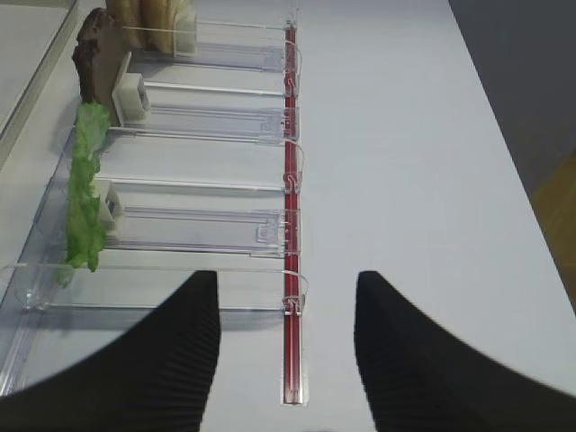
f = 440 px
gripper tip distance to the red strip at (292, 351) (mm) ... 176
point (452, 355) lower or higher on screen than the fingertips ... lower
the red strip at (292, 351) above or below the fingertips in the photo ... below
